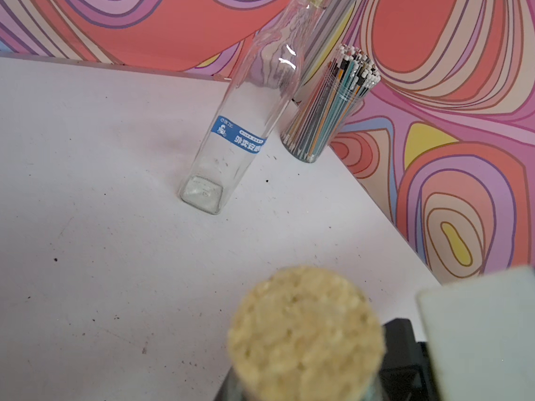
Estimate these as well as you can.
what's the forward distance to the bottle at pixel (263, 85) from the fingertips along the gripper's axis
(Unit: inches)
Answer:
9.3
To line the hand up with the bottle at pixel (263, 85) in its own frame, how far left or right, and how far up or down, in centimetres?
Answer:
left by 2.9, up by 4.5
